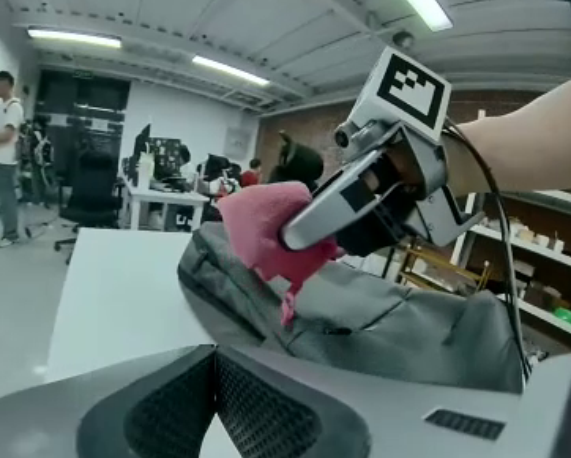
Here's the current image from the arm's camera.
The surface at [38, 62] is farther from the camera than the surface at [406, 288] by 1.81 metres.
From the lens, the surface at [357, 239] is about 0.25 metres away.
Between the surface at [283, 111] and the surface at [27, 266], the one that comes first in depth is the surface at [27, 266].
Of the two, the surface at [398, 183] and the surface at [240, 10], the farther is the surface at [240, 10].
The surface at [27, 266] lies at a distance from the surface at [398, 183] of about 2.42 metres.
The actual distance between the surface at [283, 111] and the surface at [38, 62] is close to 4.88 metres.
